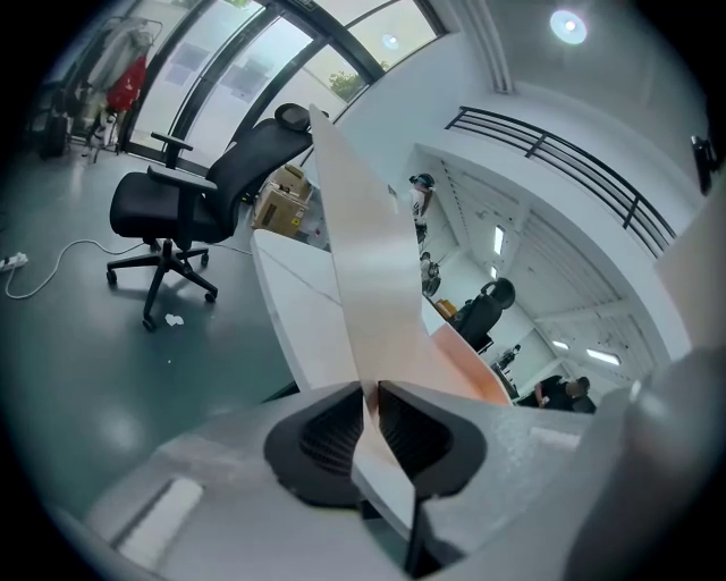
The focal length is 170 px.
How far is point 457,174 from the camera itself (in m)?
2.608

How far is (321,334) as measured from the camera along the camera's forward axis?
0.172m

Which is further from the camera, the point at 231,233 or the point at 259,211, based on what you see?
the point at 259,211

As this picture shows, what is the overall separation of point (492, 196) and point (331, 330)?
3.490m

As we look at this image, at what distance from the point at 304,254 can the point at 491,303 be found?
967 millimetres

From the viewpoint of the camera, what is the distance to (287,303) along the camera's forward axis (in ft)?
0.551

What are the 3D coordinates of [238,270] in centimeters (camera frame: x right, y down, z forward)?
(-93.3, -17.9, 105.6)

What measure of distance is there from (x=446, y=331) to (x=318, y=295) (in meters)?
0.308

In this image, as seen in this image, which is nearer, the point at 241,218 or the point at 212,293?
the point at 212,293

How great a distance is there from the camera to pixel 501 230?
2408mm

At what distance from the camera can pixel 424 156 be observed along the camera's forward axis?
8.384 feet

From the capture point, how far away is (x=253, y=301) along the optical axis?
3.185 ft

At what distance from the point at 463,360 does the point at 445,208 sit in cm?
450.4

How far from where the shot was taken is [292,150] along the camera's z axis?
0.548 metres

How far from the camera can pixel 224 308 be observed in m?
0.796

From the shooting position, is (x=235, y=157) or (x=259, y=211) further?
(x=259, y=211)

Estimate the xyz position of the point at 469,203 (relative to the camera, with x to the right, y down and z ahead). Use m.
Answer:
(2.264, -2.057, 3.221)
